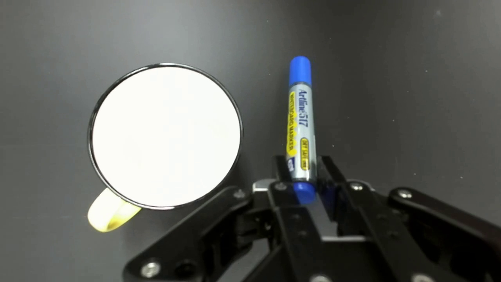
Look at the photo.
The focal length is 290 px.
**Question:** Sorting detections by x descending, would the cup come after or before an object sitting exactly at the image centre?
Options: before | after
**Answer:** after

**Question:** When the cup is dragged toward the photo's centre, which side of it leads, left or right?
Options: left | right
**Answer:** right

